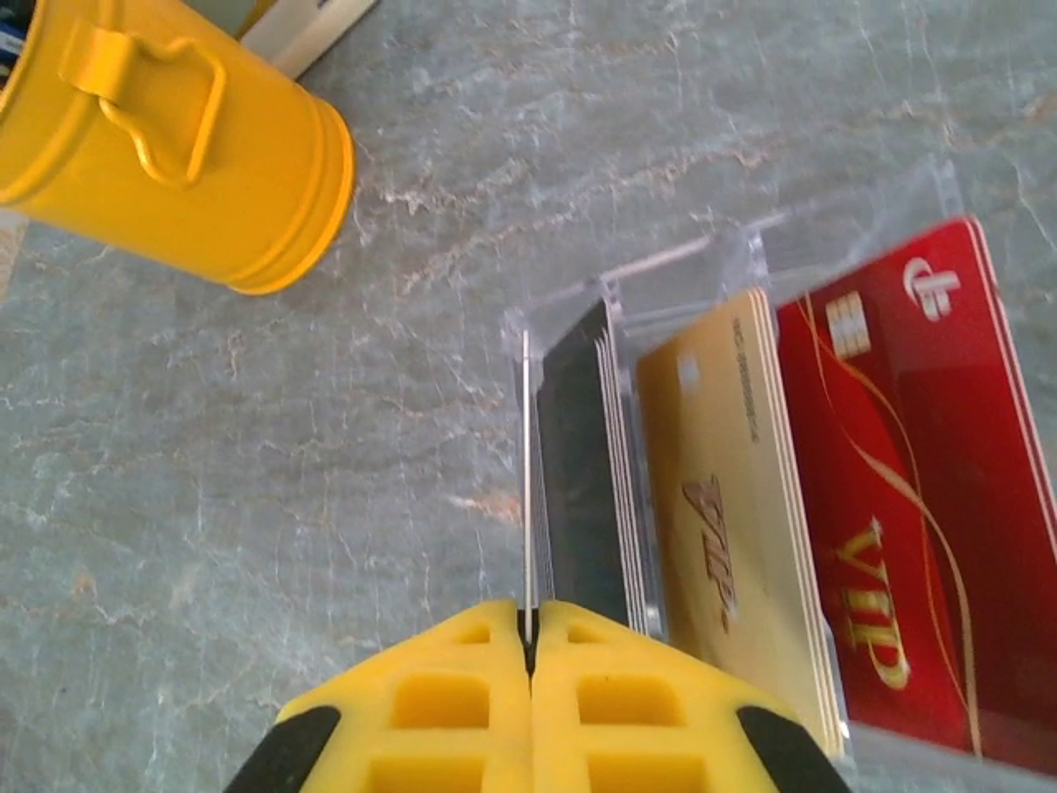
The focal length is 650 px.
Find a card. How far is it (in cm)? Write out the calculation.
Pixel: (922, 470)
Edge pixels: (886, 254), (971, 751)
Size in pixels = √((971 − 886)² + (751 − 254)²) = 504 px
Physical size ≈ 8.4 cm
Depth = focal length × physical size / size in pixels = 650 × 8.4 / 504 = 10.8 cm
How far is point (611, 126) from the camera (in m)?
0.215
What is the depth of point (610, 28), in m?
0.221
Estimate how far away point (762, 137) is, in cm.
19.0
